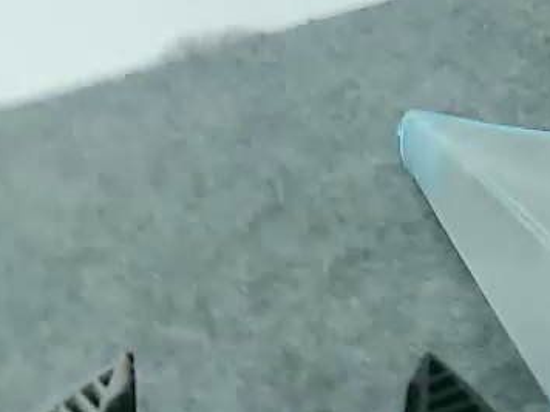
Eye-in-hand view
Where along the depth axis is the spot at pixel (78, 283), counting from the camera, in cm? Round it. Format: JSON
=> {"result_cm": 32}
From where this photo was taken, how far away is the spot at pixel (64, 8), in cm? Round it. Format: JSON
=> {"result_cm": 44}
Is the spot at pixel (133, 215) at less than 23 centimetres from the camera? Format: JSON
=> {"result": false}
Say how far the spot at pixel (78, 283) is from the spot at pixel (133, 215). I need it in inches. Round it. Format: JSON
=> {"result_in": 2}
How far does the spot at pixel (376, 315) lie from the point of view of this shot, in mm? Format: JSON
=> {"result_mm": 282}
